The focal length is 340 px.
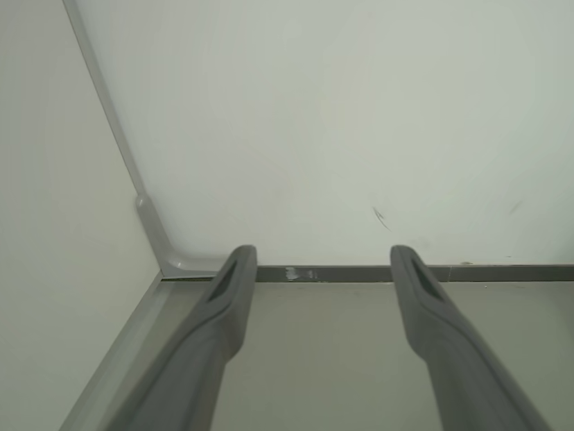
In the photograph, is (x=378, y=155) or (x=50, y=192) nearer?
(x=50, y=192)

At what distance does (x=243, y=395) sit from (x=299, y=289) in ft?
0.902

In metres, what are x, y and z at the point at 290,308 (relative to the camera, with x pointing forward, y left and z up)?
(0.745, -0.008, -0.208)

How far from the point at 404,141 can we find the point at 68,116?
1.852 feet

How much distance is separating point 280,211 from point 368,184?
0.197 m

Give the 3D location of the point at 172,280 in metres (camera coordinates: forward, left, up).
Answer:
(0.868, 0.281, -0.163)

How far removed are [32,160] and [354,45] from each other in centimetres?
50.7

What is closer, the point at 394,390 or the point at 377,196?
the point at 394,390

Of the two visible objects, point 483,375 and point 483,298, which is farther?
point 483,298

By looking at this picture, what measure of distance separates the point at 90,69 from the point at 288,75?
1.134 ft

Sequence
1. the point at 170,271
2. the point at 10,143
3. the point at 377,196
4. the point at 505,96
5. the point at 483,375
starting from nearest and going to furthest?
the point at 483,375 < the point at 10,143 < the point at 505,96 < the point at 377,196 < the point at 170,271

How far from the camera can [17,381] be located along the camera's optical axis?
17.67 inches

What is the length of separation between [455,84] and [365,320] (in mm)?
483

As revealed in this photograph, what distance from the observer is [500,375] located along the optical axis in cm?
5.4

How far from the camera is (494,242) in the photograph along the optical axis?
67.8cm

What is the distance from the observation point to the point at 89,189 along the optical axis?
1.989 ft

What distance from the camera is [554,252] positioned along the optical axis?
2.176 ft

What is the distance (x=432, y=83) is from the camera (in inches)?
21.70

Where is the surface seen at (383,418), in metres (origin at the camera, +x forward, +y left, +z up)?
(0.512, -0.155, -0.331)

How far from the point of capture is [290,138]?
2.126 ft

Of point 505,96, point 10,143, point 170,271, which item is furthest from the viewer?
point 170,271

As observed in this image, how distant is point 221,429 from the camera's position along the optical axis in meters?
0.536

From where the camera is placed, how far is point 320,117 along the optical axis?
617 millimetres
